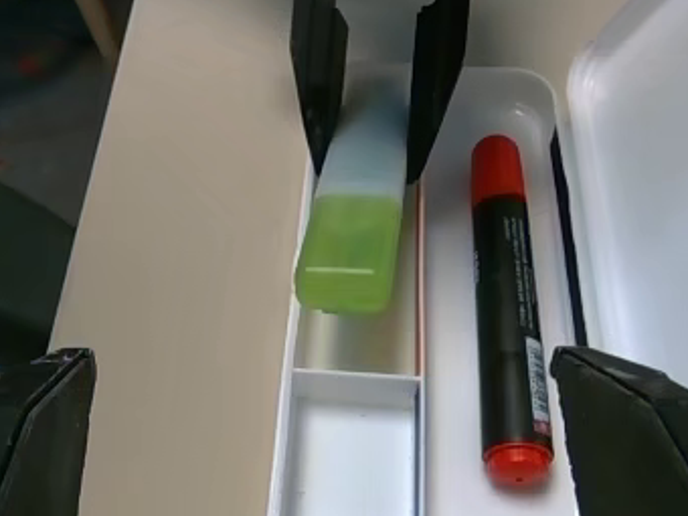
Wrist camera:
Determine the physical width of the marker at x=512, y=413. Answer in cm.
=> 1.6
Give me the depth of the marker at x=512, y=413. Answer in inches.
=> 8.3
